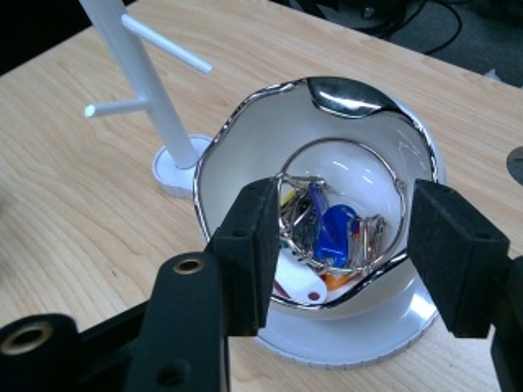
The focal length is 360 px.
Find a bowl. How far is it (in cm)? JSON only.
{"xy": [321, 133], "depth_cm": 23.1}
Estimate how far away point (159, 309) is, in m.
0.059
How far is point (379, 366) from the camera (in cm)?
21.2
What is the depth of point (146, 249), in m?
0.273
